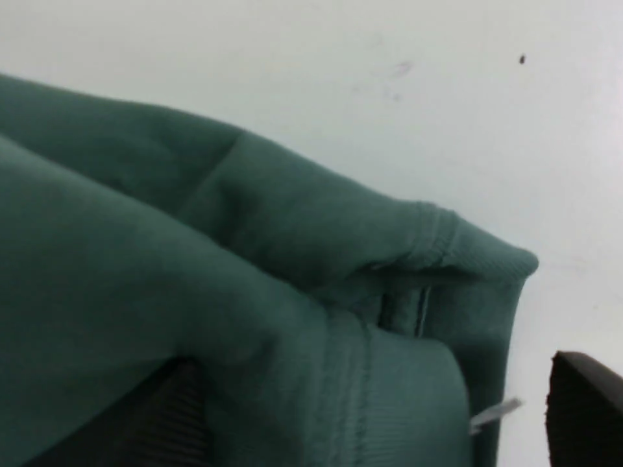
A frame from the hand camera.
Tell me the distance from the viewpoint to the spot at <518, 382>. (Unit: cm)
13.7 cm
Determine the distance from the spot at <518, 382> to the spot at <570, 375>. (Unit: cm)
3.6 cm
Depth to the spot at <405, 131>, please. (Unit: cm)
13.5 cm
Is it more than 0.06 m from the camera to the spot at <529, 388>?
Yes
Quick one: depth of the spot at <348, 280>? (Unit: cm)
12.8 cm
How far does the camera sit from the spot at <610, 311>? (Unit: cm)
13.3 cm
